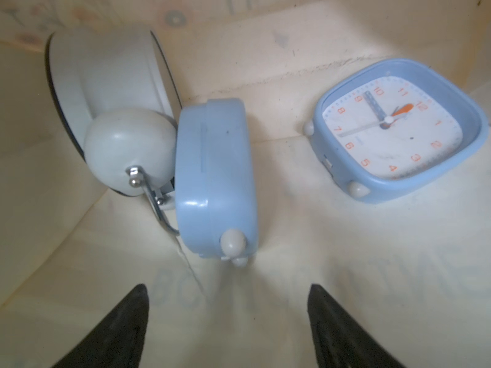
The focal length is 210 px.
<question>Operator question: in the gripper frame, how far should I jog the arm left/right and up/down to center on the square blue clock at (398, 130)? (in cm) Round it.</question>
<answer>The gripper should go 12 centimetres right and 5 centimetres up.</answer>
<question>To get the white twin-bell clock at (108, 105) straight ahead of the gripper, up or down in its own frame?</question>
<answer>You'd move up.</answer>
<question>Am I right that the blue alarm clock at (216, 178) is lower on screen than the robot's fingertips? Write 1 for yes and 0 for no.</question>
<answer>0.</answer>
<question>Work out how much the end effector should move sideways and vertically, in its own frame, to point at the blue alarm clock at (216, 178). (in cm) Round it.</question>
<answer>The sideways and vertical offset from the gripper's axis to the blue alarm clock at (216, 178) is 1 centimetre left and 4 centimetres up.</answer>
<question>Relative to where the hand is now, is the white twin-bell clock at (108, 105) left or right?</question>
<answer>Left, as far as I can tell.</answer>
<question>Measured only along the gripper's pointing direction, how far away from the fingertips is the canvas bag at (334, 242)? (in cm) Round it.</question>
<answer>It's 6 centimetres.</answer>
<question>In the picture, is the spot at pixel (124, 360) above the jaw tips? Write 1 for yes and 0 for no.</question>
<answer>0.</answer>
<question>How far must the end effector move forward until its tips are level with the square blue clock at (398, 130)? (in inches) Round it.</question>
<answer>Still 3 inches.</answer>
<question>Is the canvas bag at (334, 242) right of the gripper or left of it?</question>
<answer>The answer is right.</answer>
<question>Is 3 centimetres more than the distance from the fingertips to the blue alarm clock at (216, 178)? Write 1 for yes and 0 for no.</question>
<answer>0</answer>
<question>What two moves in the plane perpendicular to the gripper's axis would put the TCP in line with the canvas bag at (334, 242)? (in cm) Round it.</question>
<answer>The alignment correction needed for the canvas bag at (334, 242) in the gripper's own frame is 8 centimetres right and 2 centimetres down.</answer>
